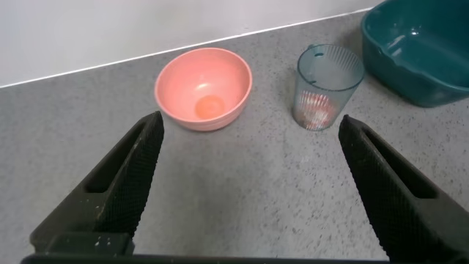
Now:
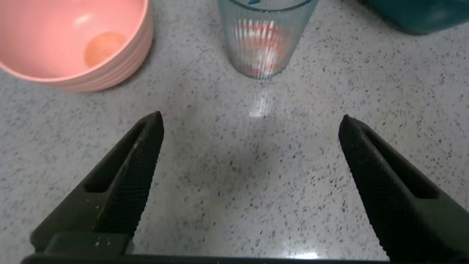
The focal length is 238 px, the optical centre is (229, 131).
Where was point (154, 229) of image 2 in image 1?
[242, 227]
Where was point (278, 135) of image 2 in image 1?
[330, 169]
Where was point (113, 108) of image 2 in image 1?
[213, 144]
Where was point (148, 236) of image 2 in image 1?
[238, 232]
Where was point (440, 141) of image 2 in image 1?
[451, 181]
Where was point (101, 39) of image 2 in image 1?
[206, 99]
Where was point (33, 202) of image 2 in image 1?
[157, 202]
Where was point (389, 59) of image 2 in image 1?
[407, 123]
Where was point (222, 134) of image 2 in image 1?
[289, 166]
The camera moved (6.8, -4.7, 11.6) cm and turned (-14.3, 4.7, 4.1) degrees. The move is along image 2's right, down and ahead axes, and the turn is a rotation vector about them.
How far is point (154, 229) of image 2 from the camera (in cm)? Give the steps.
In image 1: (242, 227)
Lens distortion: small
Without the rotation = (242, 227) rotated by (14.3, -4.7, -4.1) degrees = (227, 163)
Parallax in x = 227 - 154 = 73 px
Pixels from centre = 227 - 229 = -2 px
Depth = (focal length * move right - pixels from centre * move ahead) / parallax = (238 * 6.8 - (-2) * 11.6) / 73 = (1618.4 - (-23.2)) / 73 = 1641.6 / 73 = 22.5 cm
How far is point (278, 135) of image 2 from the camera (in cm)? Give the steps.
In image 1: (330, 169)
Lens distortion: small
Without the rotation = (330, 169) rotated by (14.3, -4.7, -4.1) degrees = (307, 103)
Parallax in y = 103 - 135 = -32 px
Pixels from centre = 103 - 131 = -28 px
Depth = (focal length * move down - pixels from centre * move ahead) / parallax = (238 * (-4.7) - (-28) * 11.6) / (-32) = (-1118.6 - (-324.8)) / (-32) = -793.8 / (-32) = 24.8 cm
